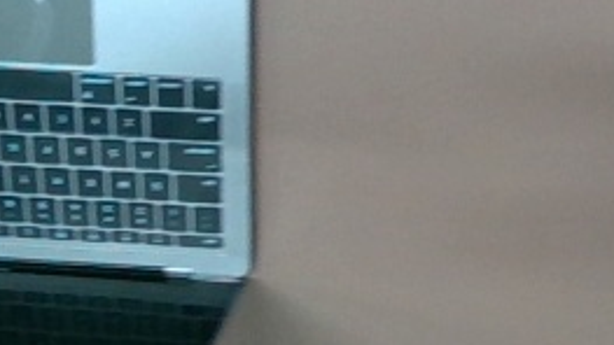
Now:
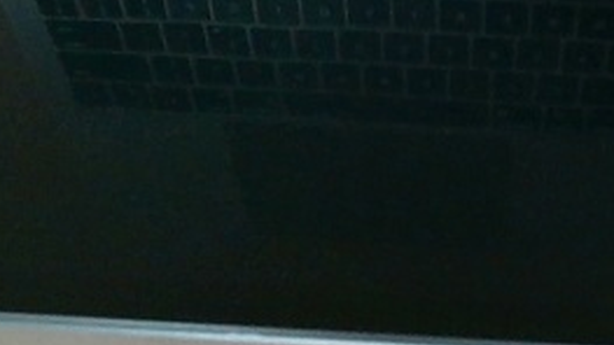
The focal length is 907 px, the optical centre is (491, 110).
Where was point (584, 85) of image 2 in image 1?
out of view
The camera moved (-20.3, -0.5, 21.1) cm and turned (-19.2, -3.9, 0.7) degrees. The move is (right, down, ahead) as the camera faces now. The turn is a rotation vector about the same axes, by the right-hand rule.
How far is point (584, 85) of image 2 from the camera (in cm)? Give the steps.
Same point in image 1: out of view, so can't triangulate
Estimated depth ≈ 23.6 cm
